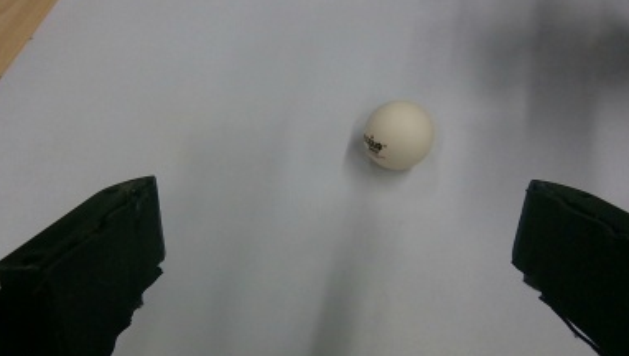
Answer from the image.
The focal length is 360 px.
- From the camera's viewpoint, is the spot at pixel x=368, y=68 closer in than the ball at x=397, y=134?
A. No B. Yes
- A. No
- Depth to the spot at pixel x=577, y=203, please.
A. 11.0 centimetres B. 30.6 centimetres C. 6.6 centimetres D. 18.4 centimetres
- C. 6.6 centimetres
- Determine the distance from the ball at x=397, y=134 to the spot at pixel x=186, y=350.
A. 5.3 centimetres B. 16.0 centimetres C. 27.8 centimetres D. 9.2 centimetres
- B. 16.0 centimetres
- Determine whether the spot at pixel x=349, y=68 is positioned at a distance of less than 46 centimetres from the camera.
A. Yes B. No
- A. Yes
